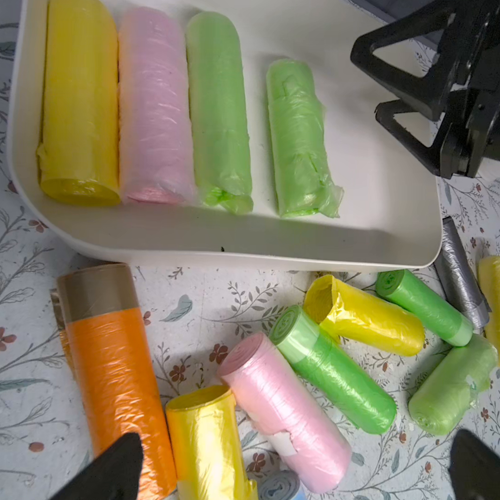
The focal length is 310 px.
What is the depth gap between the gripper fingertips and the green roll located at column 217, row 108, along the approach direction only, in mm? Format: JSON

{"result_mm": 210}

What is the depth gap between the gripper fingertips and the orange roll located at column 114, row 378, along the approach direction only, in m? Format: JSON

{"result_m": 0.083}

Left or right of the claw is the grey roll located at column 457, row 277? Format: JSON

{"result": "right"}

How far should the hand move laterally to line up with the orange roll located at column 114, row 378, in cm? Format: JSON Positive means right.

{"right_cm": -11.2}

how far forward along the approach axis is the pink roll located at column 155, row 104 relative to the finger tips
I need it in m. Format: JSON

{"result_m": 0.184}

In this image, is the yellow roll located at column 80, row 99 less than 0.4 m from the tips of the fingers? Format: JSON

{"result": true}

